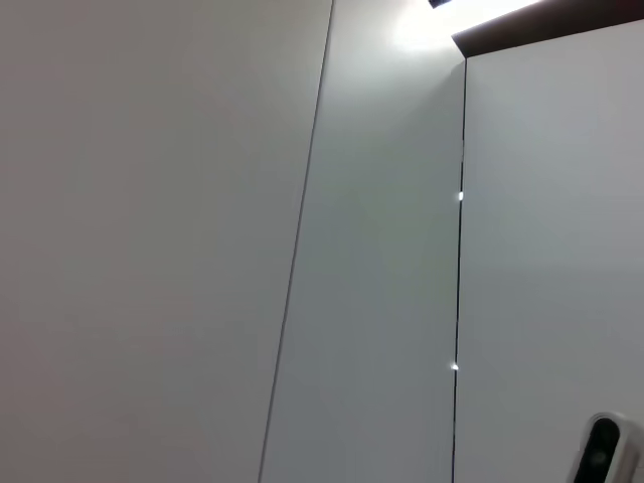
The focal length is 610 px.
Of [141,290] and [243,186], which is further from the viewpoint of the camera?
[243,186]

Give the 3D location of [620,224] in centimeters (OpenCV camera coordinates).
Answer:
(43.5, -2.8, 88.3)

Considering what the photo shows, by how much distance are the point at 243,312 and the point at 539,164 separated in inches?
25.55

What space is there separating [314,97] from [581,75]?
0.552 meters

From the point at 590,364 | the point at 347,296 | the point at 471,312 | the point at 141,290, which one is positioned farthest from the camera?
the point at 471,312

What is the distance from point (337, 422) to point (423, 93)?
54.2cm

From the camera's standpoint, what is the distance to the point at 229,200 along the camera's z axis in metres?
0.539

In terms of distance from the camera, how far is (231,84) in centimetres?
55.7

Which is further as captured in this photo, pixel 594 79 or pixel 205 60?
pixel 594 79

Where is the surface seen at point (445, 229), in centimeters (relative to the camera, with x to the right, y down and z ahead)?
(20.8, -2.3, 98.1)

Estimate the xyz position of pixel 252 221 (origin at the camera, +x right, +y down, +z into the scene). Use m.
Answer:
(-0.058, -0.021, 0.562)

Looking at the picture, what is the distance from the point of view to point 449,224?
100.1cm

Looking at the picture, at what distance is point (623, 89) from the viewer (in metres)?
0.951

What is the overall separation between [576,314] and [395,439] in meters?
0.326

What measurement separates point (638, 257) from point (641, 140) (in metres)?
0.181

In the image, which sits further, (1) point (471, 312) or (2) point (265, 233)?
(1) point (471, 312)

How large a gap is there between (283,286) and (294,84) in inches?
8.46

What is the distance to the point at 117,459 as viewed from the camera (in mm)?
423

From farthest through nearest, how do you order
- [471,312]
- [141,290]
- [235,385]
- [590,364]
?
1. [471,312]
2. [590,364]
3. [235,385]
4. [141,290]

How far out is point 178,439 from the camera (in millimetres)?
467

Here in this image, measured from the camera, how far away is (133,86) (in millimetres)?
462

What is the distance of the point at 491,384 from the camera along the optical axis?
0.916m

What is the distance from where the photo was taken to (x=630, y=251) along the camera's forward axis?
0.863m
